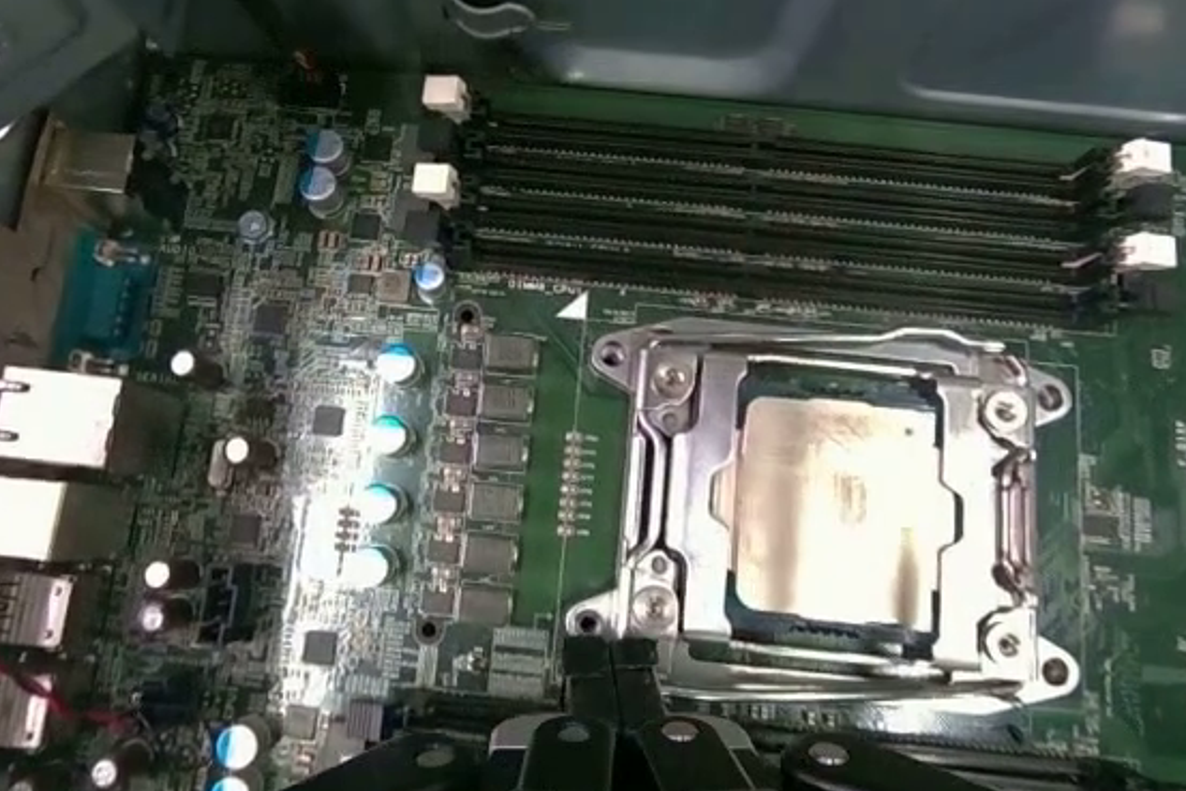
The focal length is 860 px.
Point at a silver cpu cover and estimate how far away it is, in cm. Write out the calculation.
Position in the image: (826, 541)
Endpoints: (625, 505), (1034, 523)
Size in the image = sqrt((1034 - 625)^2 + (523 - 505)^2) = 409 px
True size: about 8.3 cm
Depth = focal length * true size / size in the image = 860 * 8.3 / 409 = 17.5 cm
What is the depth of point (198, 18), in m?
0.18
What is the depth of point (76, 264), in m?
0.18
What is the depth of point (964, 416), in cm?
17.4
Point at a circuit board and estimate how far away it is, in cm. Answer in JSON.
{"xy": [297, 305], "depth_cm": 18.6}
